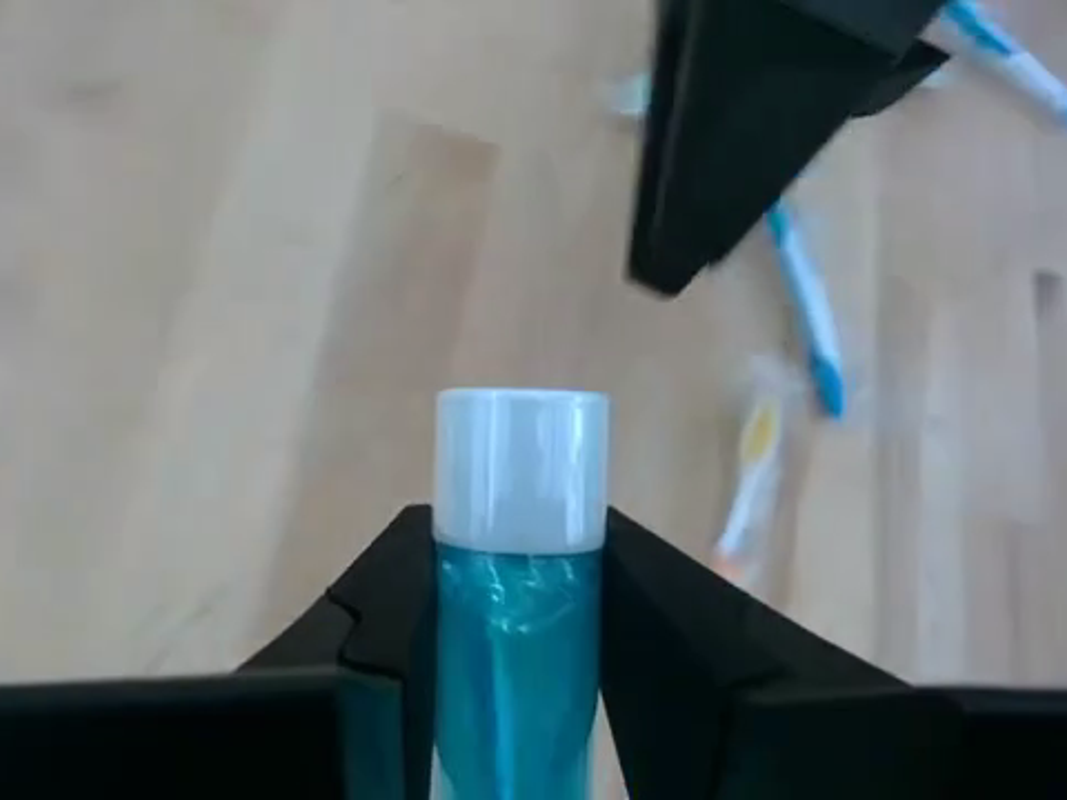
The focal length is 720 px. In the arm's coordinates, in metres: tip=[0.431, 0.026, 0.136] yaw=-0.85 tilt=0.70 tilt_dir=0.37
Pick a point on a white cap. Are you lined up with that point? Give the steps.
White cap: at (521, 463)
Spot straight below the gripper: (514, 532)
Gap right in the picture ≈ -0.008 m
Gap up in the picture ≈ 0.004 m
Picture right, in the arm's axes = (cos(yaw), sin(yaw)) = (cos(-0.85), sin(-0.85)) = (0.660, -0.751)
Picture up, in the arm's axes = (-sin(yaw), cos(yaw)) = (0.751, 0.660)
Move = gap right · picture right + gap up · picture up = -0.008 · (0.660, -0.751) + 0.004 · (0.751, 0.660) = (-0.002, 0.009) m
Goal = tip + move = (0.431, 0.026) + (-0.002, 0.009) = (0.429, 0.035) m
Distance to move = √((-0.002)² + 0.009²) = 0.009 m
Lined up (within 0.02 m)? 0.009 < 0.02, so yes
